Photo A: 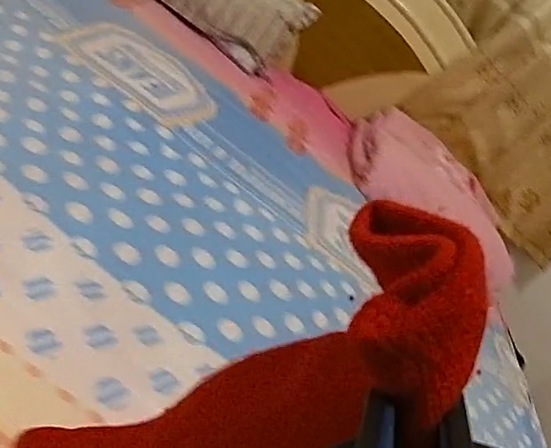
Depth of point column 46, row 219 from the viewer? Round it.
47 cm
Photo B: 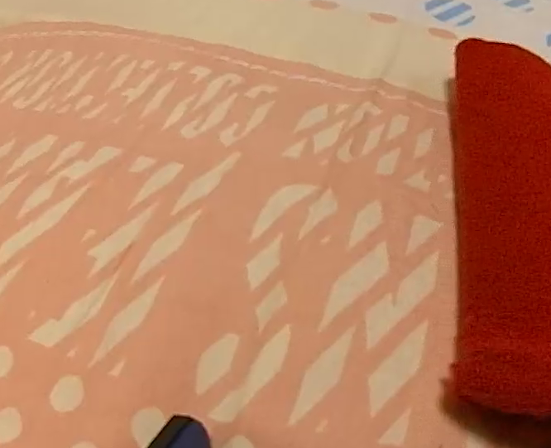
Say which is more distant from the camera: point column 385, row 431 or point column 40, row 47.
point column 40, row 47
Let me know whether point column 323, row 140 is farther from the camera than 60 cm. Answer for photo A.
yes
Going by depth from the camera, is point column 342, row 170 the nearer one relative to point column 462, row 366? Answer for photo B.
no
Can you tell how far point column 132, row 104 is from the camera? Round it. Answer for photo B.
19 cm
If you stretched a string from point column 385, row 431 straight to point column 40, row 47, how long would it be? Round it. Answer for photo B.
23 cm
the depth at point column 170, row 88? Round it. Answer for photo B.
20 cm
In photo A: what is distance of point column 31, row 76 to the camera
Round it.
65 cm
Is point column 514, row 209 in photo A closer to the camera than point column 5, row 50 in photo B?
no
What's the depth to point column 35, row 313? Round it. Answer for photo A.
39 cm
